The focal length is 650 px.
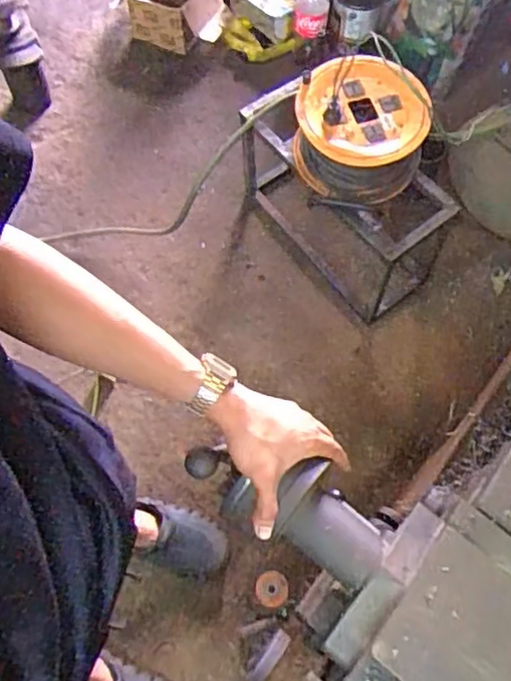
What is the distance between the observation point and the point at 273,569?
1464 mm

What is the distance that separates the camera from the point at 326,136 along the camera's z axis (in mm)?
1279

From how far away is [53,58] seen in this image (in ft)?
6.445

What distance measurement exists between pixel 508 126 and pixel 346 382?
2.353 feet

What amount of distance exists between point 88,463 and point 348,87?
102.5cm

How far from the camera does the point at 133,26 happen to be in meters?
1.909

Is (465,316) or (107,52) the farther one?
(107,52)

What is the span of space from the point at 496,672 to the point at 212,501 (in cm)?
101.8

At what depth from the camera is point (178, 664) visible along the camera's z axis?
53.97 inches

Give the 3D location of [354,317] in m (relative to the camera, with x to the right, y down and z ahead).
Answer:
(0.261, -0.063, 1.695)

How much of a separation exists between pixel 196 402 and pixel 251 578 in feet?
3.234

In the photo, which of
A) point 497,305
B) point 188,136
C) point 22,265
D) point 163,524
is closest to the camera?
point 22,265

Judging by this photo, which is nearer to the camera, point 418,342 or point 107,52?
point 418,342

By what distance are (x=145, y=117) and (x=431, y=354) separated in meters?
1.103

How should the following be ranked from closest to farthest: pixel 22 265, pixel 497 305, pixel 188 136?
pixel 22 265 < pixel 497 305 < pixel 188 136

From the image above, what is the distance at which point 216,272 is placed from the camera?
5.725 ft

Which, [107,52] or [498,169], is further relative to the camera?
[107,52]

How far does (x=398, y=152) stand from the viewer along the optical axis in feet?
4.018

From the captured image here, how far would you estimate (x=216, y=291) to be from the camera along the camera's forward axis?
174.3 cm

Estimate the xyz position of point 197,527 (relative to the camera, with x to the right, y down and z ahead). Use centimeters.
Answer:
(-11.9, 38.3, 142.0)

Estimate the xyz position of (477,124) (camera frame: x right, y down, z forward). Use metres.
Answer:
(0.476, -0.462, 1.332)

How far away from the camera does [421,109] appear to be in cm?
126.6

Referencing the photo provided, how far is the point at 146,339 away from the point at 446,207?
100.5cm
